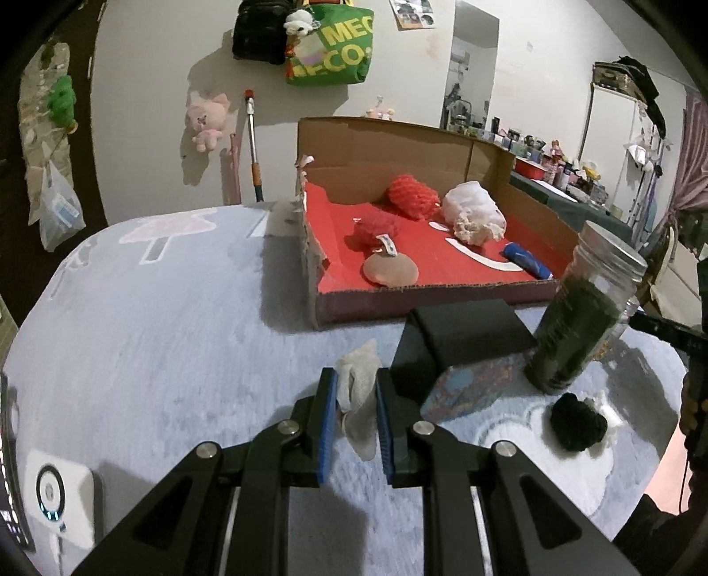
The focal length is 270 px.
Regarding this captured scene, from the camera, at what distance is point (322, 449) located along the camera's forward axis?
7.3 cm

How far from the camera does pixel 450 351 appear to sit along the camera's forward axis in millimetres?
115

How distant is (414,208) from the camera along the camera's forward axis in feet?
1.20

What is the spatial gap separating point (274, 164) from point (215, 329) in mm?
1131

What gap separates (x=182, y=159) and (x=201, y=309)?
46.26 inches

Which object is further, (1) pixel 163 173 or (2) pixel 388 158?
(1) pixel 163 173

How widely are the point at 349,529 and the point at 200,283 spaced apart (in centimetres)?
23.3

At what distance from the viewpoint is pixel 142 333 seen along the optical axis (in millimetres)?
174

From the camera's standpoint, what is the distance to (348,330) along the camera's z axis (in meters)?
0.20

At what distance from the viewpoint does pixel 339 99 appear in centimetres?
93.0

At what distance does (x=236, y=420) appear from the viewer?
13.9 centimetres

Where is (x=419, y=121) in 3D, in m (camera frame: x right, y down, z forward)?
(0.313, -0.903, 1.065)

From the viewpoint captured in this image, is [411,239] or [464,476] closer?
[464,476]

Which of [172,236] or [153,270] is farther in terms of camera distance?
[172,236]

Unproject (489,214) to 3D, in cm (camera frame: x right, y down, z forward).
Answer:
(19.5, -13.5, 34.4)

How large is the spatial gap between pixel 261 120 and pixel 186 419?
1208mm

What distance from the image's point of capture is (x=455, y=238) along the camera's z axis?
0.34m

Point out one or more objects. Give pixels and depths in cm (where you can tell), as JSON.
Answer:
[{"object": "cardboard box", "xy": [398, 142], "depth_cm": 35.0}, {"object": "small white cloth", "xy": [358, 390], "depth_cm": 11.4}, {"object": "white mesh puff", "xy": [474, 212]}, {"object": "green-filled jar", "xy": [579, 320], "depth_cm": 13.5}, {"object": "black-lidded printed tin", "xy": [465, 355], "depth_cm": 11.4}]
